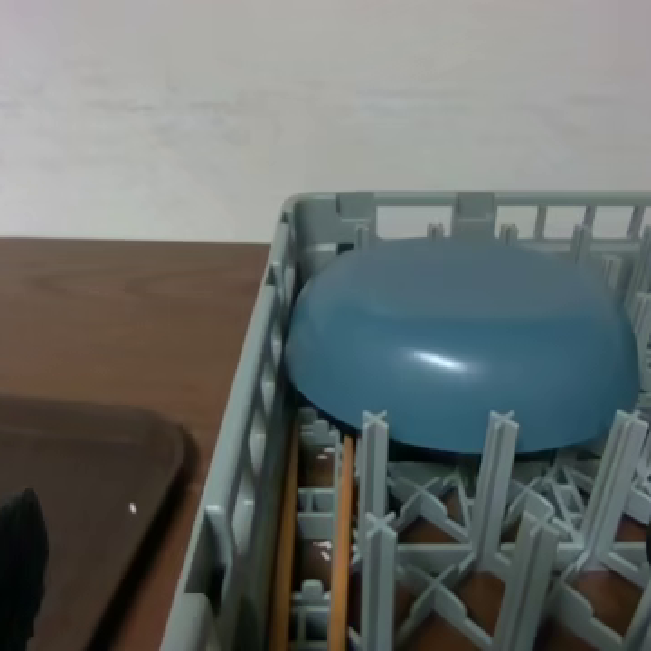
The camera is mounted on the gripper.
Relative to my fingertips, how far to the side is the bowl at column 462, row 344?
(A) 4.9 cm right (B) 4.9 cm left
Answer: (A) 4.9 cm right
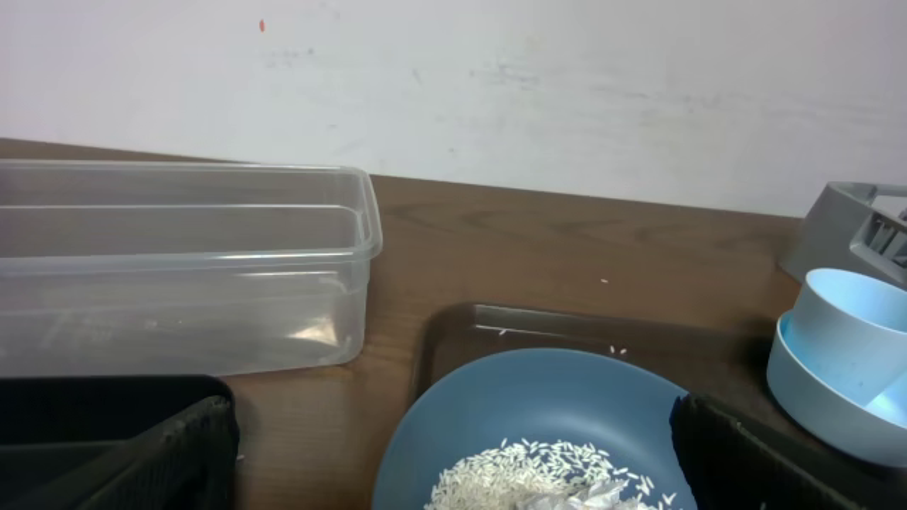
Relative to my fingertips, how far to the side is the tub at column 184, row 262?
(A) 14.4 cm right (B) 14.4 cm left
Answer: (B) 14.4 cm left
